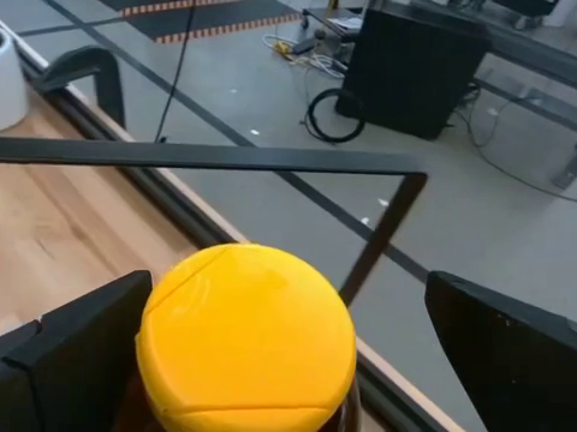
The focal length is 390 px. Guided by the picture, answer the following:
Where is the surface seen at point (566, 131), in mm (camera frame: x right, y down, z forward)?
(1788, -546, 2643)

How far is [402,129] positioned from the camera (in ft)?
7.059

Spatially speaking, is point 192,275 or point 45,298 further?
point 45,298

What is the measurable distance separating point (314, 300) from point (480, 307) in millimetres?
36

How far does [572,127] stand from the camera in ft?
8.383

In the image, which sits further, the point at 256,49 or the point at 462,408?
the point at 256,49

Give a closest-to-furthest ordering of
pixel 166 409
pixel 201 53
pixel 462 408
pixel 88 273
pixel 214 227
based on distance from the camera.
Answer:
1. pixel 166 409
2. pixel 88 273
3. pixel 214 227
4. pixel 462 408
5. pixel 201 53

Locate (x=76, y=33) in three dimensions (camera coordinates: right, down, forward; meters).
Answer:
(-1.311, -1.134, 2.297)

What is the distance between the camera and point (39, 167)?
1.122 feet

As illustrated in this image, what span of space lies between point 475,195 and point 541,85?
51.21 inches

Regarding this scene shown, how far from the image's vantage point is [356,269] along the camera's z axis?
18.8 centimetres

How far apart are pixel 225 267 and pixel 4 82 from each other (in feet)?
1.282

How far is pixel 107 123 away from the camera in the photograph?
37.9cm

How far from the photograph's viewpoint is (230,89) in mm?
2168

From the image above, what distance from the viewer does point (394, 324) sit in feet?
4.316

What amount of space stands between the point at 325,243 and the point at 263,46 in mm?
1781

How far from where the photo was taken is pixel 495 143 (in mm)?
2336

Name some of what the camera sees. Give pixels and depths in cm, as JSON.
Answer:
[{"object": "yellow-capped amber bottle", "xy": [245, 329], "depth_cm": 7.8}]
